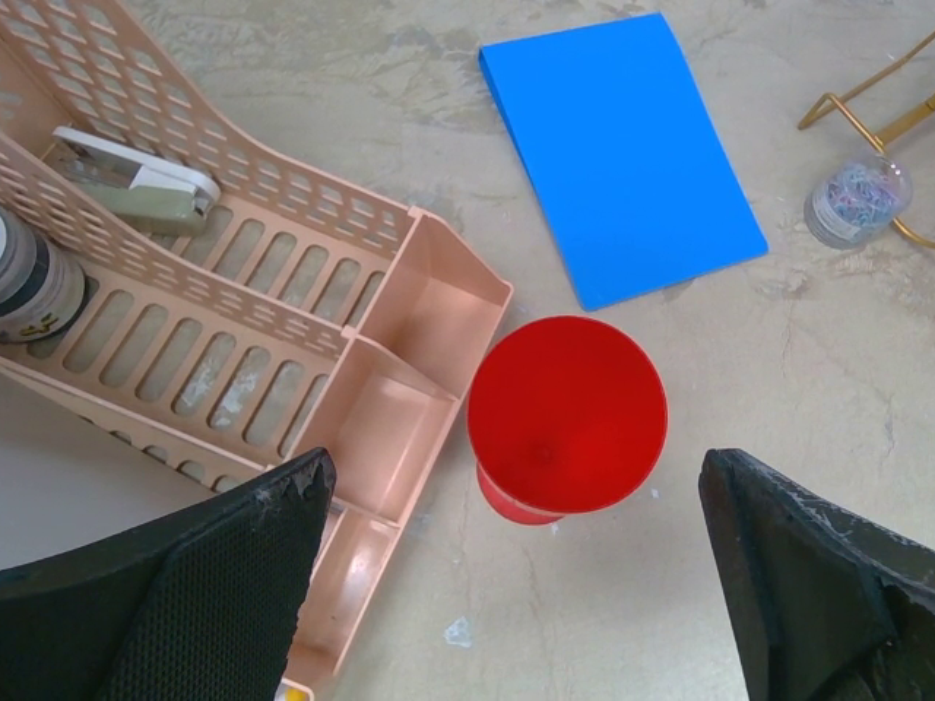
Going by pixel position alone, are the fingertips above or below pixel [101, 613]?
Above.
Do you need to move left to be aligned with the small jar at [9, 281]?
Yes.
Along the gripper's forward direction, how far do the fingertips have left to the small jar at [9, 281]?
Approximately 17.4 cm.
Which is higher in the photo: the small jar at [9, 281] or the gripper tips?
The small jar at [9, 281].
